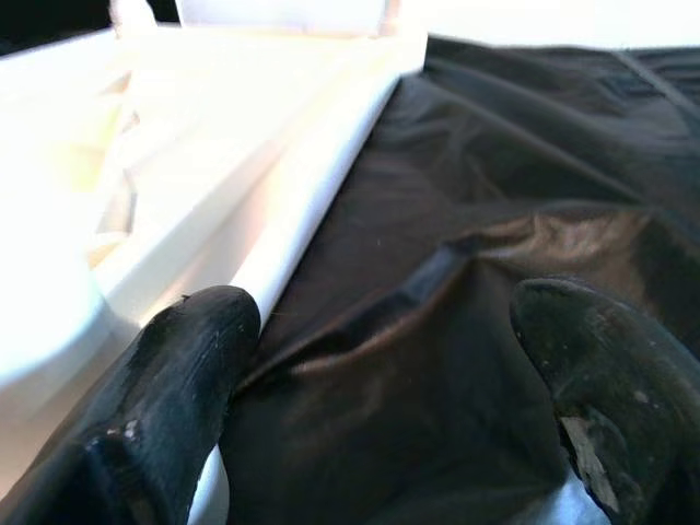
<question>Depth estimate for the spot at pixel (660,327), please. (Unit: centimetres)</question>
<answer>7.4 centimetres</answer>
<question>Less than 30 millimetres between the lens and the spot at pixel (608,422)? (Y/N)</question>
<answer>N</answer>
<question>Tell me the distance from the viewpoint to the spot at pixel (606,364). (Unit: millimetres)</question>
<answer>68 millimetres</answer>
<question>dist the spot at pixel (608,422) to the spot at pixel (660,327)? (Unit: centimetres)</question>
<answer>1.9 centimetres</answer>
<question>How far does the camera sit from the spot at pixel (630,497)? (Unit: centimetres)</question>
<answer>6.9 centimetres</answer>
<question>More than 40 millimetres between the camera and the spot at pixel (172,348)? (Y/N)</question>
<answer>Y</answer>
